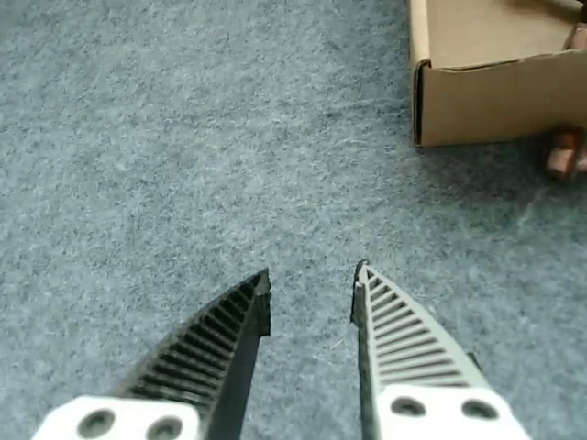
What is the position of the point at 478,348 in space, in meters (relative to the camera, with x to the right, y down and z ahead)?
(0.063, 0.044, 0.141)

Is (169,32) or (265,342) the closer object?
(265,342)

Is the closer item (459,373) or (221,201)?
(459,373)

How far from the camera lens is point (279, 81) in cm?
20.5

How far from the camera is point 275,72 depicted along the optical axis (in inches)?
8.18

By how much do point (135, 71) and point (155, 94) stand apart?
2.5 centimetres

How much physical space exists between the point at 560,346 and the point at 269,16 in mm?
201

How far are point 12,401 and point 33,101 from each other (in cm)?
17.1

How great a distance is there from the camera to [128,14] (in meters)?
0.256

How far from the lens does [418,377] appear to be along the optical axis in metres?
0.089

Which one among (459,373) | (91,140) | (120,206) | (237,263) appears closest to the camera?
(459,373)

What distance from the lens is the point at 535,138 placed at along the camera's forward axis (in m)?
0.160

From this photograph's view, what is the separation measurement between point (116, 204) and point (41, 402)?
0.094 m

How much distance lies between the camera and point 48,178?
0.744 feet

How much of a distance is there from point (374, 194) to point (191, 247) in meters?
0.084

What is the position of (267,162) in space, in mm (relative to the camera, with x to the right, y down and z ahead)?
(-12, -27, 191)

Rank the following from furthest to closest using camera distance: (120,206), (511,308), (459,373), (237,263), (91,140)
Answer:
(91,140) > (120,206) > (237,263) > (511,308) > (459,373)

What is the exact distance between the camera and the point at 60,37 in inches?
10.53

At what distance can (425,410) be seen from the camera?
7.9 centimetres

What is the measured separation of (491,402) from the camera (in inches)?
3.12

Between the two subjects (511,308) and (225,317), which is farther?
(511,308)

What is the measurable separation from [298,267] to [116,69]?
0.548 feet

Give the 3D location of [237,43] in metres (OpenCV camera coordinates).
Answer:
(-0.030, -0.095, 0.222)
